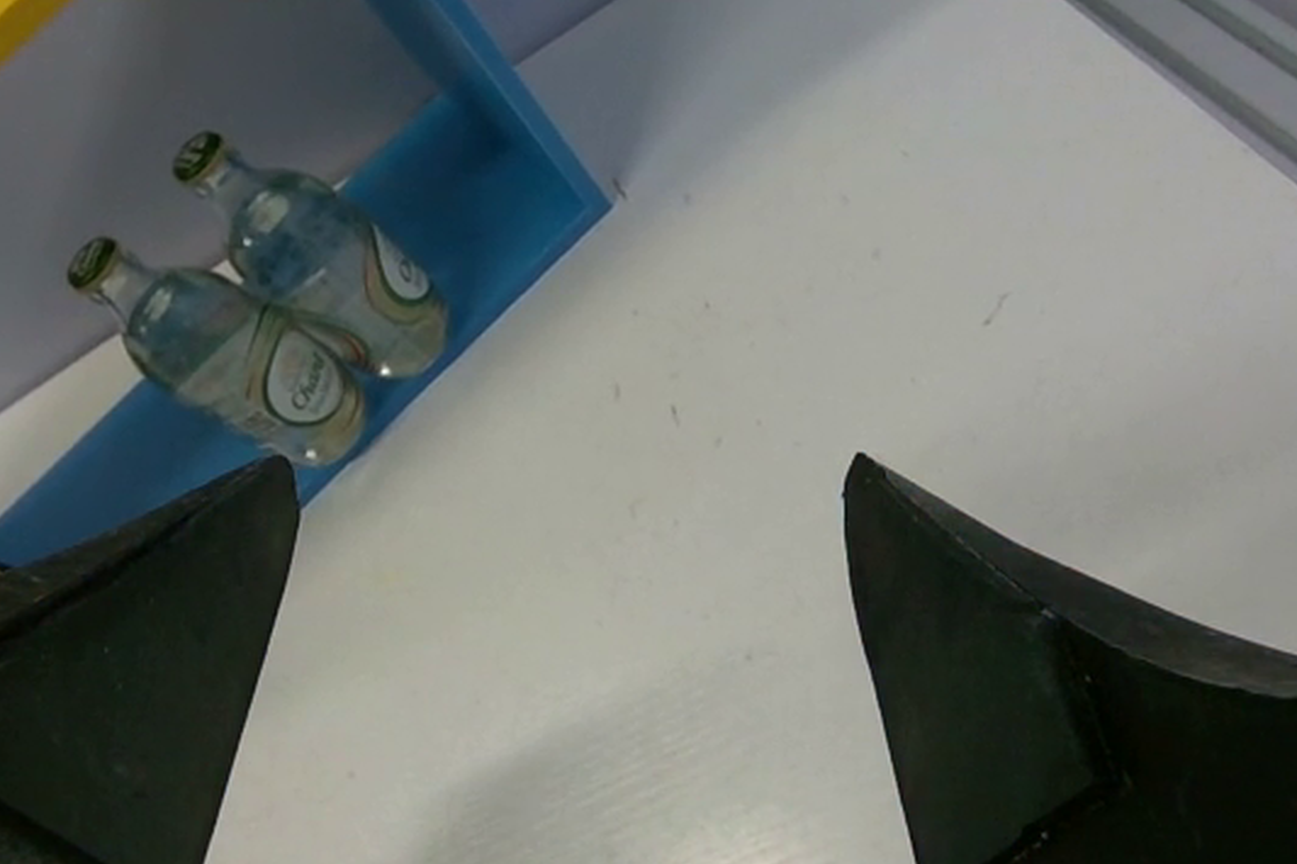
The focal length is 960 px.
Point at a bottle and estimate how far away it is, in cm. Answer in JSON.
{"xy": [305, 249], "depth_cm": 45.3}
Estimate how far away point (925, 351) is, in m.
0.416
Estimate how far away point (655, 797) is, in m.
0.374
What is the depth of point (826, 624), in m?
0.377
